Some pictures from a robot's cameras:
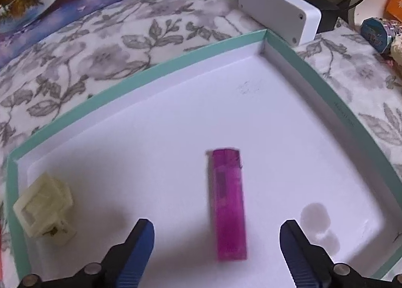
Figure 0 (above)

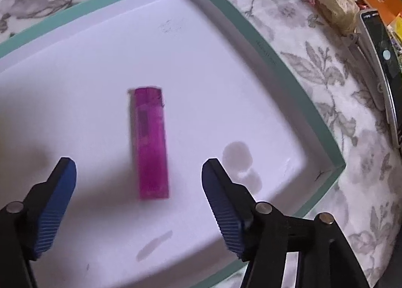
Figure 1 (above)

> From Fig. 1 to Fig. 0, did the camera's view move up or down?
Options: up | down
up
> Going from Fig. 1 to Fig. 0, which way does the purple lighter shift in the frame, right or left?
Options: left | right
right
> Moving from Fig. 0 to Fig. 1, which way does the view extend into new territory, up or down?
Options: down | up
down
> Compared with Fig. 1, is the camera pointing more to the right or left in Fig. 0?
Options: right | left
left
